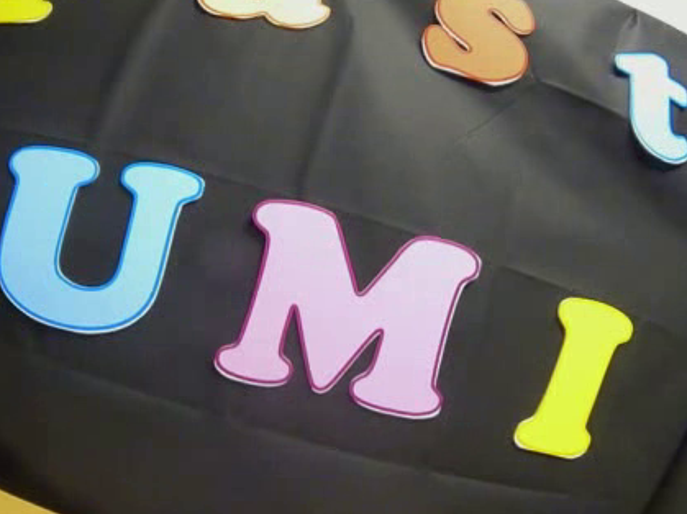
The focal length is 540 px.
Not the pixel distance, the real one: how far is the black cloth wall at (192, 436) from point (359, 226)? 46.0 centimetres
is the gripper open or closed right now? Can't tell, no gripper fingers are visible in this view.
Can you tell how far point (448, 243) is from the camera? 83.9 centimetres
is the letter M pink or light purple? Yes, it's a light pinkish purple with a darker outline.
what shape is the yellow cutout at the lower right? capital I with rounded ends
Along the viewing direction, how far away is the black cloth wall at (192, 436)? 77.5 centimetres
